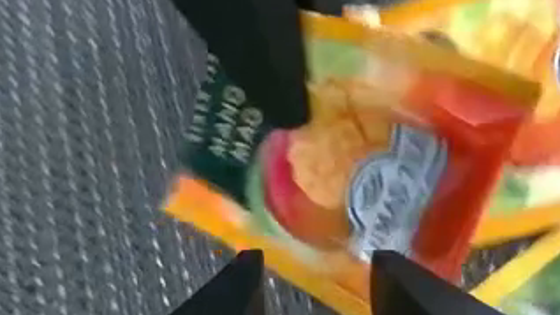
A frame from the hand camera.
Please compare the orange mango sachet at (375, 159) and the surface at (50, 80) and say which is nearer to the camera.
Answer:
the orange mango sachet at (375, 159)
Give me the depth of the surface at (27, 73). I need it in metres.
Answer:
0.178 metres
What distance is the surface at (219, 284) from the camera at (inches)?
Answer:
3.4 inches
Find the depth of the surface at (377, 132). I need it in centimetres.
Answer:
11.6 centimetres
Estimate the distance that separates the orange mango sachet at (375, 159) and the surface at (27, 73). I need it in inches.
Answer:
4.7 inches
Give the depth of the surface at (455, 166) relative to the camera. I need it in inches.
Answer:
4.3 inches
